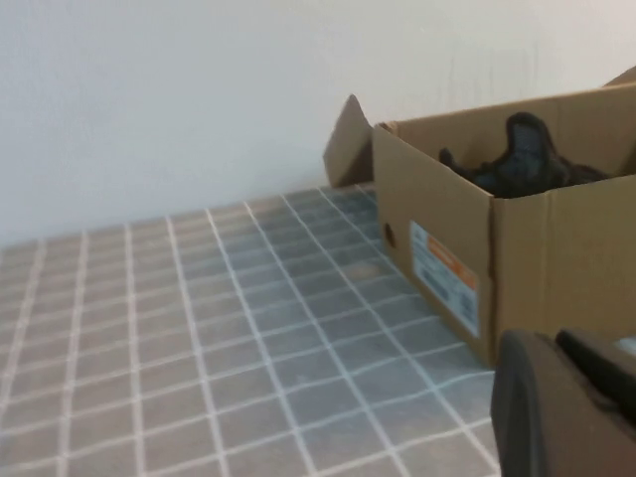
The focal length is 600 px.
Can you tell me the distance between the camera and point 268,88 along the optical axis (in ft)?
2.352

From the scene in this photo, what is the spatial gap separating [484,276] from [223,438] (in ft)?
0.648

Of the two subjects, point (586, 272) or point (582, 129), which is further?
point (582, 129)

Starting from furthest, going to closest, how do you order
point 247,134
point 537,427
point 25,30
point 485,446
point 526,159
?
point 247,134 → point 25,30 → point 526,159 → point 485,446 → point 537,427

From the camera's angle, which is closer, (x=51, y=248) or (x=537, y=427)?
(x=537, y=427)

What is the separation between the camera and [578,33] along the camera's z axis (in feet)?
2.654

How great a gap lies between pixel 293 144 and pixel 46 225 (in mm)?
308

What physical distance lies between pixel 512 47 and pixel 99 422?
0.671m

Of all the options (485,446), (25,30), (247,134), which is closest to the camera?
(485,446)

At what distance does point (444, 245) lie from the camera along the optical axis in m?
0.443

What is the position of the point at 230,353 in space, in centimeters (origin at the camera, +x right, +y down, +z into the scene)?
(-6.6, 7.9, 47.0)

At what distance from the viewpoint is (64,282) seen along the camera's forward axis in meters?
0.610

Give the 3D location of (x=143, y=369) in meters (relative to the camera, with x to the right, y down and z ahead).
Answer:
(-0.131, 0.090, 0.463)

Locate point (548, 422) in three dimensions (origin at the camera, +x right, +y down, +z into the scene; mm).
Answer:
(30, 22, 78)

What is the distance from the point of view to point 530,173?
516 millimetres

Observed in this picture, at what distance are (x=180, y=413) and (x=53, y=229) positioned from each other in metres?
0.394

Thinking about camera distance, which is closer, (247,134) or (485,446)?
(485,446)

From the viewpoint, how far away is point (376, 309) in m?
0.502

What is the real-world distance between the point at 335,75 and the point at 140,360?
1.406 ft

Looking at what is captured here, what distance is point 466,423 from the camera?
374mm

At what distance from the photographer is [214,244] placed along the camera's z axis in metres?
0.658

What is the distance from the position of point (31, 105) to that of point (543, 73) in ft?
2.093

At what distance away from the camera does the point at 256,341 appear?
48.0 centimetres
